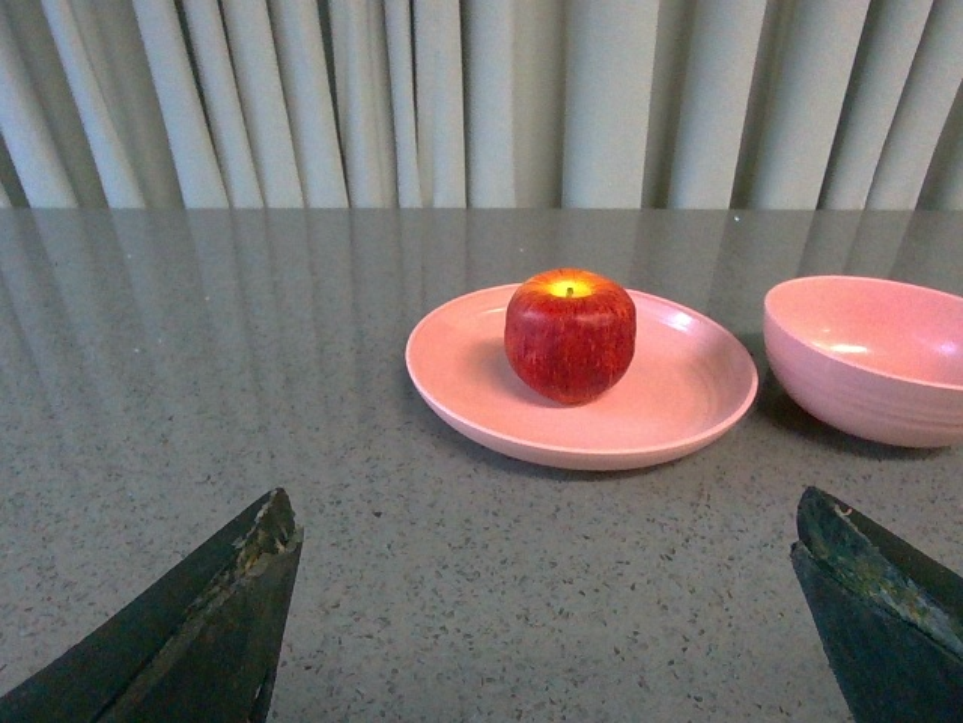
Operator: the plate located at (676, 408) or the apple closer to fingers
Robot: apple
